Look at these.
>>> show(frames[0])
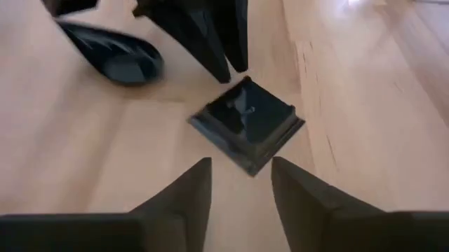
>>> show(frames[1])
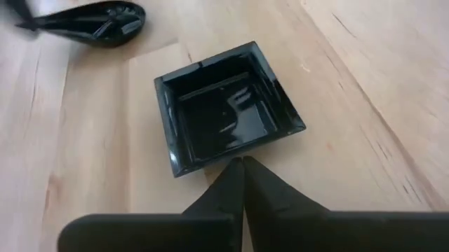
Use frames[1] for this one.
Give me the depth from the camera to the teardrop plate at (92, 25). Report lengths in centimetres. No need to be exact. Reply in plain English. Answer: Roughly 17 centimeters from the viewpoint.
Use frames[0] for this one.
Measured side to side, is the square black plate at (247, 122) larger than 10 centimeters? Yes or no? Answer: no
